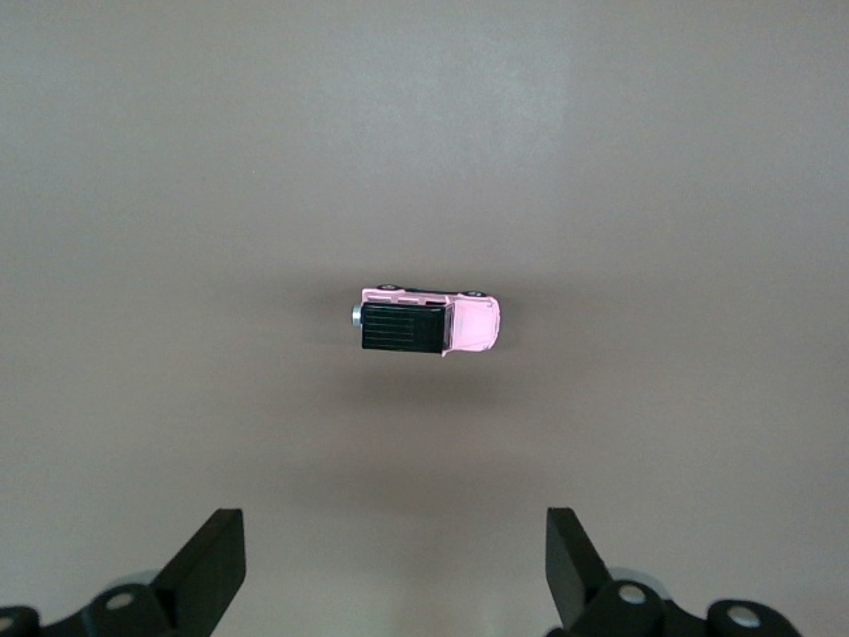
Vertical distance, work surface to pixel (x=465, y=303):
6 cm
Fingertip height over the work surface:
33 cm
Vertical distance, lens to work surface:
47 cm
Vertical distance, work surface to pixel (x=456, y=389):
0 cm
